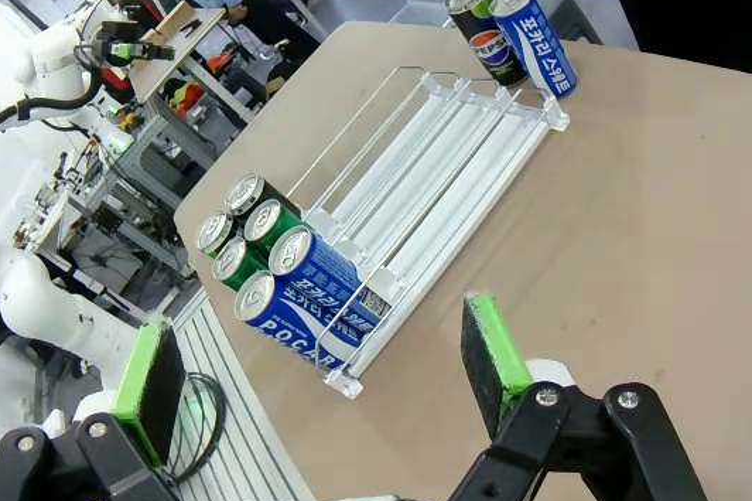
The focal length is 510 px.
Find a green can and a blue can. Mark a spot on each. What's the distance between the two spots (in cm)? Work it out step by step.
Green can: at (273, 218), depth ≈ 51.4 cm
Blue can: at (269, 306), depth ≈ 43.7 cm
Difference in the image plane ≈ 7.2 cm
Depth difference = 51.4 - 43.7 = 7.7 cm
Distance = √(difference in the image plane² + depth difference²) = √(7.2² + 7.7²) = 10.5 cm
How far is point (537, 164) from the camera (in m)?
0.527
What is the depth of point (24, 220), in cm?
235.2
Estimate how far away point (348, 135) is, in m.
0.810
